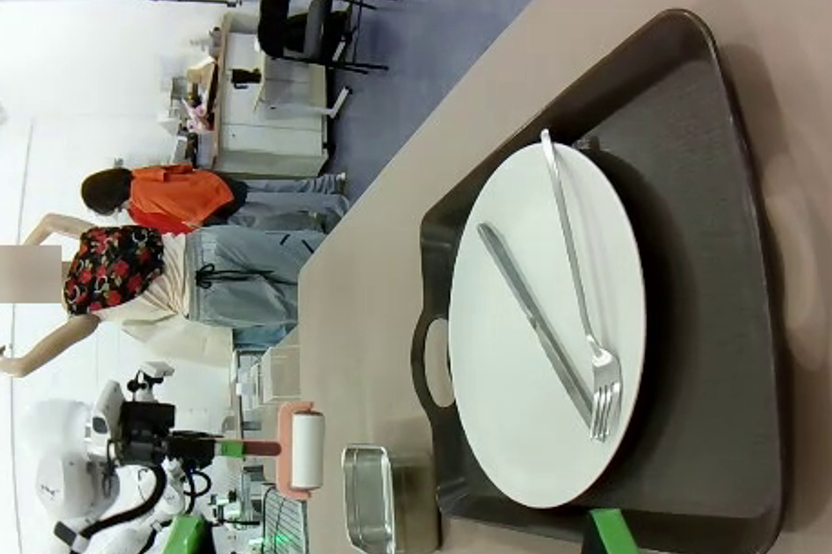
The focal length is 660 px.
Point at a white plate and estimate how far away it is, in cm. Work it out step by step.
Location: (529, 442)
Endpoints: (547, 173), (547, 507)
Apparent span = 507 - 173 = 334 px
Actual span ~ 23.3 cm
Distance = focal length * actual span / apparent span = 660 * 23.3 / 334 = 46.0 cm
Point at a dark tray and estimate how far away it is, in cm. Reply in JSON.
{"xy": [694, 478], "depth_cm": 34.0}
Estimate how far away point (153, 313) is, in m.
2.092
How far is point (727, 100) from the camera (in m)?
0.283
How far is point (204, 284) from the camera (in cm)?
184.4
